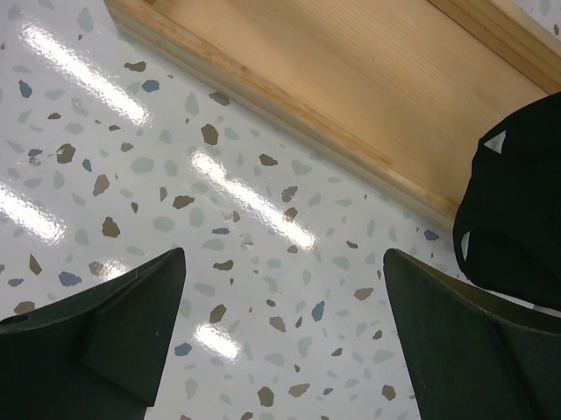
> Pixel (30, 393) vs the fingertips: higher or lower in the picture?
lower
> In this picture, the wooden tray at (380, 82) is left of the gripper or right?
right
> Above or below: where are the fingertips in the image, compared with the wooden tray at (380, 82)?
below
